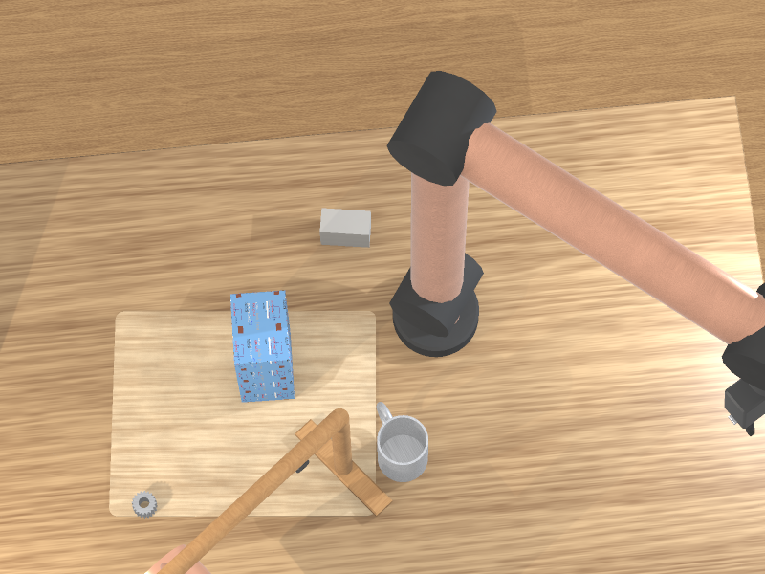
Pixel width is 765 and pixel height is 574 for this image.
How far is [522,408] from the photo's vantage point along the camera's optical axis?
3.741 m

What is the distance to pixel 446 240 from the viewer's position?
3.398 metres

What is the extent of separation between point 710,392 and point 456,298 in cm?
39.1

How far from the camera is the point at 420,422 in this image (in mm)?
3644

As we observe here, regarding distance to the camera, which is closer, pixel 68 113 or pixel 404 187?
pixel 404 187

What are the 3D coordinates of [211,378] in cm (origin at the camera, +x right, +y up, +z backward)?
(-23.5, -12.5, -375.6)

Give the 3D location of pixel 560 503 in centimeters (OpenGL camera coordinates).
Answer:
(24.1, -29.3, -369.7)

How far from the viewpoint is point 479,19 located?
490.0 cm

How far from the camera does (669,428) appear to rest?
373.0 centimetres

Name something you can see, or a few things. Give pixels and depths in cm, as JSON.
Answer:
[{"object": "block", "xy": [345, 228], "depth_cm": 377.5}, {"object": "mug", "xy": [401, 446], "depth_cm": 372.1}]

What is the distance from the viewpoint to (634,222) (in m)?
3.151

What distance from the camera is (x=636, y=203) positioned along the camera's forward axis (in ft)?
12.593

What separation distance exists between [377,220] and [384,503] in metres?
0.413

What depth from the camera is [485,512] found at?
369.4 cm

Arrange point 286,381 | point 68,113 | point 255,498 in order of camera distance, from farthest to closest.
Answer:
point 68,113, point 286,381, point 255,498

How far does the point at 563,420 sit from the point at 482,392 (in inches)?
4.63

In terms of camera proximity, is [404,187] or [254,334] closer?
[254,334]

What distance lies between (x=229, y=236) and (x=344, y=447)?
0.414 meters
